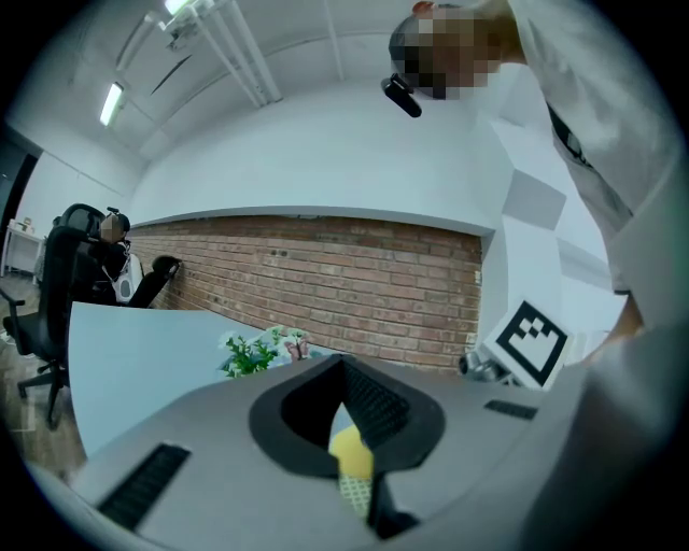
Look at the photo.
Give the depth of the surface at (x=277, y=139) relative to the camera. About 0.915 m
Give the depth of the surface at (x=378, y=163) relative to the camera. About 0.736 m
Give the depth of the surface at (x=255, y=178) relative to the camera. About 0.862 m
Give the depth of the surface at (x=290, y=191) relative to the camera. About 0.788 m
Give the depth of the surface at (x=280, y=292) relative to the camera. About 0.845 m
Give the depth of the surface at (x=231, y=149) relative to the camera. About 1.011 m
